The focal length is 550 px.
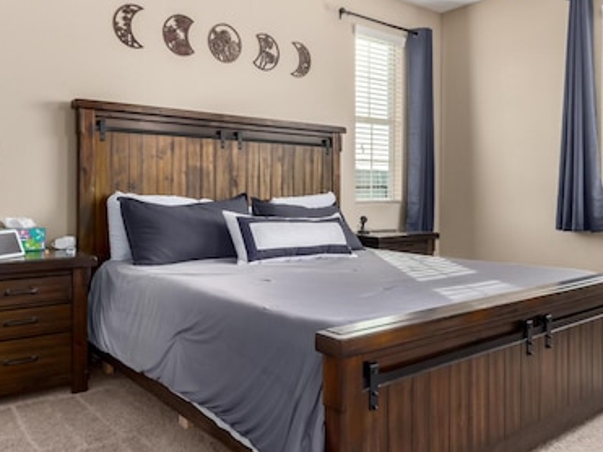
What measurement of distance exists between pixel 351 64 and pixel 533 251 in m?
2.12

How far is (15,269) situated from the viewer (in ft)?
7.93

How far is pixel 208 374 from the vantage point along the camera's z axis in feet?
6.26

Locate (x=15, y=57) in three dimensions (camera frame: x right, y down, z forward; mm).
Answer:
(-1549, -911, 2816)

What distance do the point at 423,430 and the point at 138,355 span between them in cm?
130

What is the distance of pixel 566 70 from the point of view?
13.6ft

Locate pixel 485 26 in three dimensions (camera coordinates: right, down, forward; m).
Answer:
(1.58, -1.74, 4.80)

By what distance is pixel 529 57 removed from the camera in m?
4.52

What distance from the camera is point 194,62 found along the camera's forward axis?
11.6ft

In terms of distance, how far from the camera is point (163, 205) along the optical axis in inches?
115

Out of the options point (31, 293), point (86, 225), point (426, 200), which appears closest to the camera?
point (31, 293)

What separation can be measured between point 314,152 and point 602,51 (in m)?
2.20

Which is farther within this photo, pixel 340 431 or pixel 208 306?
pixel 208 306

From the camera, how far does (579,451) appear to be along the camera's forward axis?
219 cm

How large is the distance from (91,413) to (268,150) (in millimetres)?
2090

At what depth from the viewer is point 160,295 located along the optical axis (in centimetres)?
227

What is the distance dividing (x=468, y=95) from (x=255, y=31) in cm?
214

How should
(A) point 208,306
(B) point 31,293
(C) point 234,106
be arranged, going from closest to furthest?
(A) point 208,306 → (B) point 31,293 → (C) point 234,106

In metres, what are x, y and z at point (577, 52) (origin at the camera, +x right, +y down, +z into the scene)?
(1.98, -1.25, 4.04)

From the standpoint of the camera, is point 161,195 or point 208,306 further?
point 161,195

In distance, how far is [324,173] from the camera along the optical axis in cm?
418

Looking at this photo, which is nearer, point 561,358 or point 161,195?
point 561,358

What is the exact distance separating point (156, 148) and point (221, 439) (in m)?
1.93
